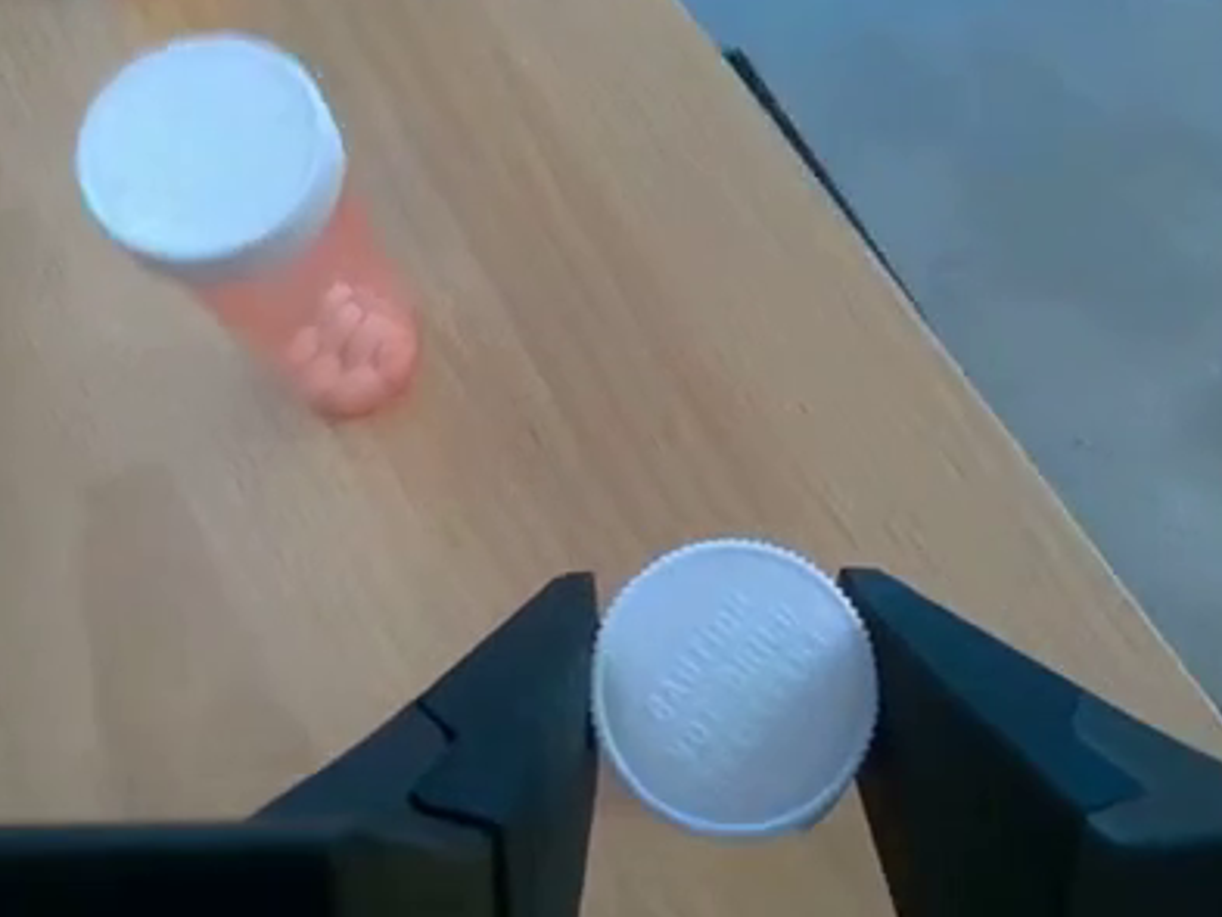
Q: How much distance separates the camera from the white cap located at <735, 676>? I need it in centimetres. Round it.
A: 9 cm
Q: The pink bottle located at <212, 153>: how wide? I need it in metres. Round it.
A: 0.02 m
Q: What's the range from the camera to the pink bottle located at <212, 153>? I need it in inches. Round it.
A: 4 in
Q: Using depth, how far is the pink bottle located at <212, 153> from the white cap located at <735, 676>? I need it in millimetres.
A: 73 mm
